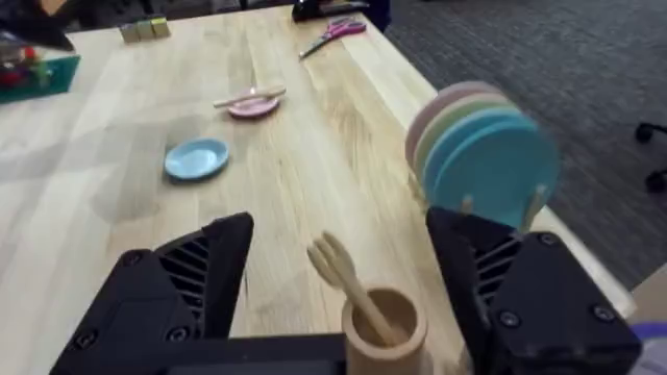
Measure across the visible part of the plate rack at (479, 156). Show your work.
Physical span ≈ 13.4 cm
Opposite edges: (407, 132), (559, 171)
Apparent span = √((559 - 407)² + (171 - 132)²) = 157 px
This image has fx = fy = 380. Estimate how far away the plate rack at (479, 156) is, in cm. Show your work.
Depth = focal length · physical span / apparent span = 380 · 13.4 / 157 = 32.4 cm
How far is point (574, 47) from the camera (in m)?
2.64
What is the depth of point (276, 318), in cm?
32.1
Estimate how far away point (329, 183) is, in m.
0.44
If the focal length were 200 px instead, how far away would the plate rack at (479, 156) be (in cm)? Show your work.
Depth = focal length · physical span / apparent span = 200 · 13.4 / 157 = 17.1 cm
